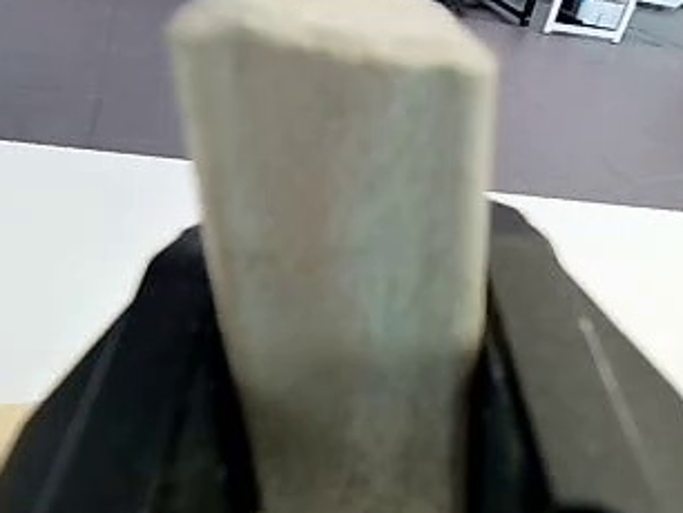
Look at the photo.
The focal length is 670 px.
What depth would a depth sensor at the camera report for the leg at (340,288)? (in m)

Along the camera's viewing axis, the leg at (340,288) is 0.06 metres out.

Depth to the spot at pixel (228,317), please. (in m)

The distance between the lens and the spot at pixel (228,317) is 0.06 metres.

What's the range from the camera to the spot at pixel (505,282)? (in m)

The distance between the lens and the spot at pixel (505,282) is 0.07 metres.

Work out how far the spot at pixel (333,442) is from the camera's viewpoint. (in m)

In camera coordinates, the spot at pixel (333,442) has a depth of 0.07 metres.

Along the viewing direction, how far away is the spot at pixel (353,230)? (in m)

The range from the camera to the spot at pixel (353,230) is 0.06 metres.

I'd like to know the distance between the spot at pixel (333,442) and the leg at (340,288). (in m)

The direct distance between the spot at pixel (333,442) and the leg at (340,288) works out to 0.02 metres.

Next, the distance between the spot at pixel (505,282) and the spot at pixel (224,340). (in m)

In the real scene, the spot at pixel (505,282) and the spot at pixel (224,340) are separated by 0.03 metres, point to point.

